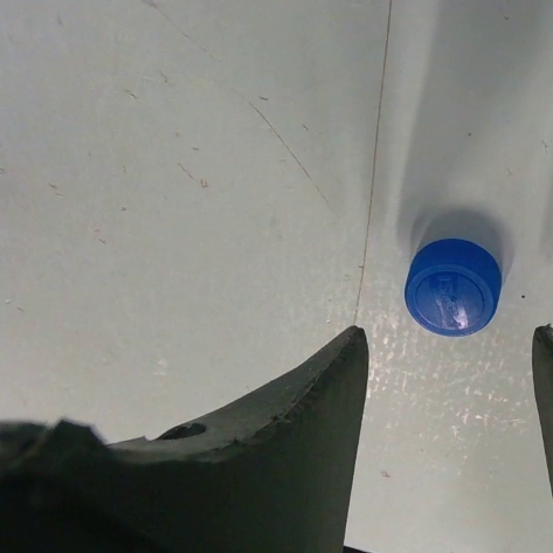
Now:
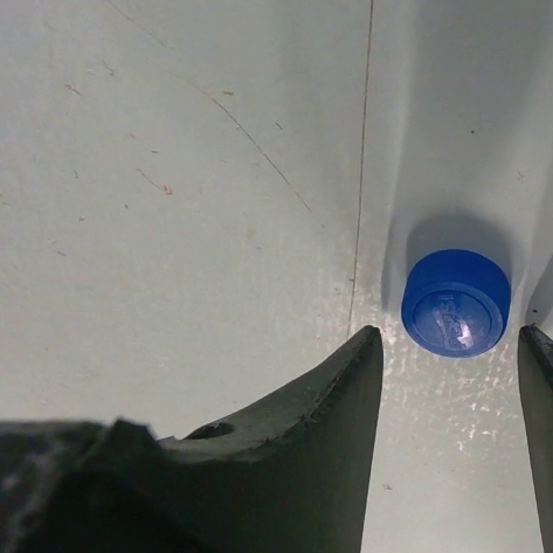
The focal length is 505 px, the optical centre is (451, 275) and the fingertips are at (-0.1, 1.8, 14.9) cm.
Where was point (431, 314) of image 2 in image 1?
[431, 294]
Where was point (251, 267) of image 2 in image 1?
[272, 254]
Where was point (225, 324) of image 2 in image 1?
[244, 309]
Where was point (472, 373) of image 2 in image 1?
[467, 357]
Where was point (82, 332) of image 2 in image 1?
[111, 317]
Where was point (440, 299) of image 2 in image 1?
[439, 280]
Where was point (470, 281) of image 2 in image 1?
[466, 264]
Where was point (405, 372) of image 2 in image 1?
[405, 356]
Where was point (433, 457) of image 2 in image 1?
[429, 443]
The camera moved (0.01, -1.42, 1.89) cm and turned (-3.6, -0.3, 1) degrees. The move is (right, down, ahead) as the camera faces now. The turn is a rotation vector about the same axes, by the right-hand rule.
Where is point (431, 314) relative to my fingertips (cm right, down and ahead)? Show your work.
Match in image 1: (431, 294)
Lens distortion: small
Without the rotation = (431, 294) rotated by (3.6, 0.3, -1) degrees = (434, 263)
Shift in y = 263 - 314 = -51 px
Pixels from centre = 263 - 275 = -12 px
Depth = (focal length × move down - pixels from centre × move ahead) / shift = (505 × (-1.42) - (-12) × 1.89) / (-51) = (-717.1 - (-22.68)) / (-51) = -694.42 / (-51) = 13.6 cm
Right of the camera = (x - centre x) × depth / focal length = (431 - 451) × 13.6 / 505 = -0.5 cm
Down from the camera = (y - centre y) × depth / focal length = (314 - 275) × 13.6 / 505 = 1.1 cm
Offset = (right, down, depth) - fingertips = (-0.5, 1.1, 13.6) - (-0.1, 1.8, 14.9) = (-0.4, -0.7, -1.3) cm
Would the fingertips close on that exact spot? maybe
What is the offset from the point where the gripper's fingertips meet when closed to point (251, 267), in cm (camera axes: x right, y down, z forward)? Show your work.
Match in image 1: (272, 254)
Lens distortion: small
Without the rotation = (272, 254) rotated by (3.6, 0.3, -1) degrees = (274, 225)
Shift in y = 225 - 267 = -42 px
Pixels from centre = 225 - 275 = -50 px
Depth = (focal length × move down - pixels from centre × move ahead) / shift = (505 × (-1.42) - (-50) × 1.89) / (-42) = (-717.1 - (-94.5)) / (-42) = -622.6 / (-42) = 14.8 cm
Right of the camera = (x - centre x) × depth / focal length = (251 - 451) × 14.8 / 505 = -5.9 cm
Down from the camera = (y - centre y) × depth / focal length = (267 - 275) × 14.8 / 505 = -0.2 cm
Offset = (right, down, depth) - fingertips = (-5.9, -0.2, 14.8) - (-0.1, 1.8, 14.9) = (-5.8, -2.0, -0.1) cm
Would the fingertips close on that exact spot? no
